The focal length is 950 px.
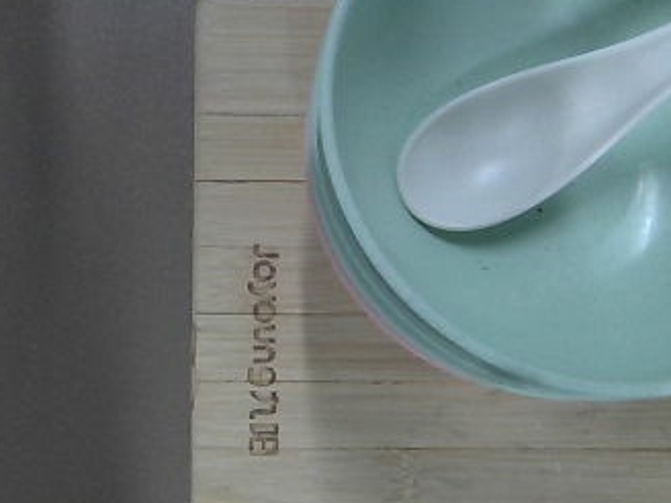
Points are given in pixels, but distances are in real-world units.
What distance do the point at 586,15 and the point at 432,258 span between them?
86mm

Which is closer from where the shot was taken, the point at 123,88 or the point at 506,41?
the point at 506,41

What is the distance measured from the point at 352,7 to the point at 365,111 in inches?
1.28

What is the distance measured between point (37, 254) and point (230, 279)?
67 millimetres

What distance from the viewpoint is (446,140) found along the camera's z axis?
26.5cm

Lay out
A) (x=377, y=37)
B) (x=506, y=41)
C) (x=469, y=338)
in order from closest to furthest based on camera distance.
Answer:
(x=469, y=338) → (x=377, y=37) → (x=506, y=41)

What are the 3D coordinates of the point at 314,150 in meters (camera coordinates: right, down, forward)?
(-0.005, -0.025, 0.237)

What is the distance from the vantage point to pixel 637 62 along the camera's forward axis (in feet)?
0.818

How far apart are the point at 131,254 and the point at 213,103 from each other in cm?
5.9

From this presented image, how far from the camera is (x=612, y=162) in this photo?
0.916 feet

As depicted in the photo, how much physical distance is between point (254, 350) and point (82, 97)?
107 millimetres

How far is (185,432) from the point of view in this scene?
32.0 cm

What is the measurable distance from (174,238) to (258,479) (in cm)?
8.7

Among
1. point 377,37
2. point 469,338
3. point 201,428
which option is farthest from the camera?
point 201,428

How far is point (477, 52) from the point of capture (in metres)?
0.278

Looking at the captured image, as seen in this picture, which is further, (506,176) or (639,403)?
(639,403)

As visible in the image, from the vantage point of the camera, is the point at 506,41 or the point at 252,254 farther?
the point at 252,254

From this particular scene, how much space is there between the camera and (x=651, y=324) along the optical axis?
25.3 centimetres

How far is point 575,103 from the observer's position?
0.853 feet

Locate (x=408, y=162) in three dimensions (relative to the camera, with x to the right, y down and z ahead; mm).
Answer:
(20, -25, 265)

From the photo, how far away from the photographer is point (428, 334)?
225 millimetres

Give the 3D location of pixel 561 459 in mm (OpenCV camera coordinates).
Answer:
(76, 71, 326)

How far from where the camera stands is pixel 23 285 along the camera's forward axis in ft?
1.045
